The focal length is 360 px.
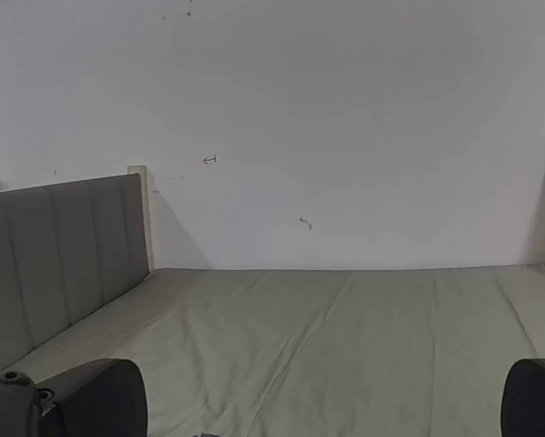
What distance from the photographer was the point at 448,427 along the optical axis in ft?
1.437

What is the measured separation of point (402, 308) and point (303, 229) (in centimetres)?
47.3

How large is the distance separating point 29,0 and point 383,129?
1722mm

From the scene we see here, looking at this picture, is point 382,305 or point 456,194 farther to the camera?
point 456,194

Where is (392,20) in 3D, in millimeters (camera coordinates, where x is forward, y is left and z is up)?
(1059, -392, 673)

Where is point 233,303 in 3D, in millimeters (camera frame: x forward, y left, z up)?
(985, 109, -234)

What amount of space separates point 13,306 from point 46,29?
1289 millimetres

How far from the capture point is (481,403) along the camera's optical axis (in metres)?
0.472

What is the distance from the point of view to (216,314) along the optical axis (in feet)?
3.021

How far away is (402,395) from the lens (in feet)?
1.751

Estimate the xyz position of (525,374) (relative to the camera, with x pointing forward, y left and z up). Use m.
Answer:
(0.073, -0.064, -0.042)

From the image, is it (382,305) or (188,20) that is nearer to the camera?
(382,305)

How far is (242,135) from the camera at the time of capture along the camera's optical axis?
1223mm

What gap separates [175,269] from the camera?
1327 mm

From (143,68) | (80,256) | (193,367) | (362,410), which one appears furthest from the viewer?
(143,68)

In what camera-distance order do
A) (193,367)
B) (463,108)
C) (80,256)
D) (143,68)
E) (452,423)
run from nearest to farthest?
1. (452,423)
2. (193,367)
3. (80,256)
4. (463,108)
5. (143,68)

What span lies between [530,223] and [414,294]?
58.5 centimetres

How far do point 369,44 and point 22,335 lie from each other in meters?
1.287

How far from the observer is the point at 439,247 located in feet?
3.825

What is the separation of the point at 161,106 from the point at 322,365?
1.041 metres

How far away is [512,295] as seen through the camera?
860mm

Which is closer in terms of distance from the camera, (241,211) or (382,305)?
(382,305)

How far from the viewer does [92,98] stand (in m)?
1.304
